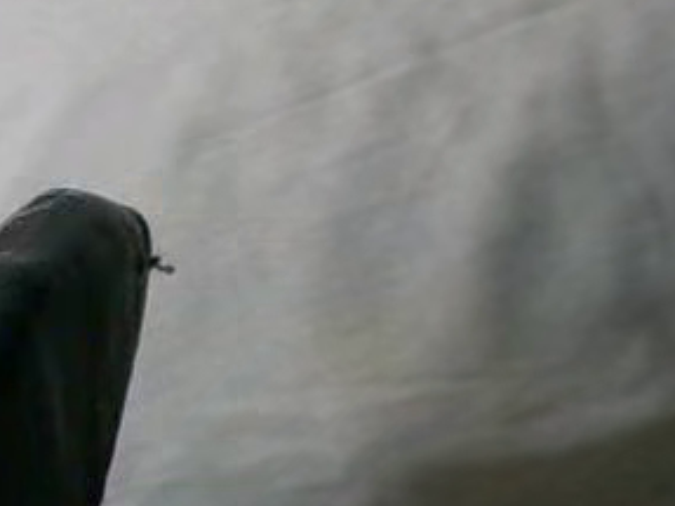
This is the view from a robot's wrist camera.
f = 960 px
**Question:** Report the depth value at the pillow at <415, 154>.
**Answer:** ~24.2 centimeters

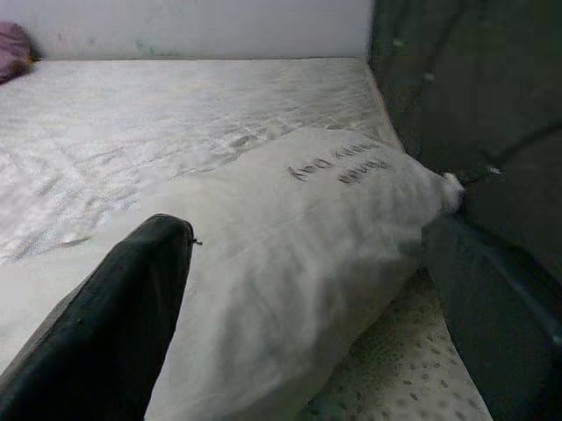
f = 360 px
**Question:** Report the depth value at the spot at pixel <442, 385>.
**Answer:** ~39.5 centimeters

